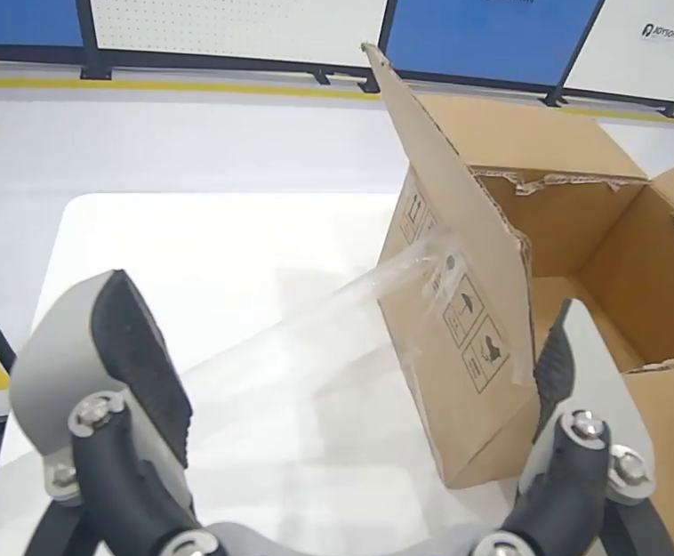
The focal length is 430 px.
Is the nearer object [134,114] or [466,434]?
[466,434]

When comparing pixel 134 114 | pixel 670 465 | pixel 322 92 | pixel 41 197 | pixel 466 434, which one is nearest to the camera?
pixel 670 465

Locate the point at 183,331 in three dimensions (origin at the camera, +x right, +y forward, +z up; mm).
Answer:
(-148, 411, -52)

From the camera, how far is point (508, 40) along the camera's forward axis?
251.7cm

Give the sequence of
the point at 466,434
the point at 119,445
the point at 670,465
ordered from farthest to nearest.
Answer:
the point at 466,434, the point at 670,465, the point at 119,445

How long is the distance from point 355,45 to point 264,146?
931 millimetres

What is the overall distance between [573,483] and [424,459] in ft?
1.011

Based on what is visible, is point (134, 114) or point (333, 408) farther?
point (134, 114)

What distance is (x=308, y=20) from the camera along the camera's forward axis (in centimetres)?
218.4

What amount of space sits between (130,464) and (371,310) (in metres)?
0.402

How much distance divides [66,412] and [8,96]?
94.60 inches

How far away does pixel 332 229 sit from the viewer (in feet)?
1.828

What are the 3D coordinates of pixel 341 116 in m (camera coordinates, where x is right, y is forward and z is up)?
(0.027, 2.209, 0.840)

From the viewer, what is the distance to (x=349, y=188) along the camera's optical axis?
69.53 inches

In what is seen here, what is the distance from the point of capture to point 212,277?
0.465 metres

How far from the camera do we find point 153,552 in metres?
0.067

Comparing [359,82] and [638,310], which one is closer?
[638,310]

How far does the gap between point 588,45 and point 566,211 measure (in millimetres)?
2952

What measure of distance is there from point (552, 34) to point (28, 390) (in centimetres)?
320.8

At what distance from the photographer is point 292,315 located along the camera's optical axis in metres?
0.446

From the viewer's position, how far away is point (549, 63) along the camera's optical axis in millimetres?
2703

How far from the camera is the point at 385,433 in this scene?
1.209 feet

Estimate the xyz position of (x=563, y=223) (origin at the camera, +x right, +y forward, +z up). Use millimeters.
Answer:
(260, 482, 62)
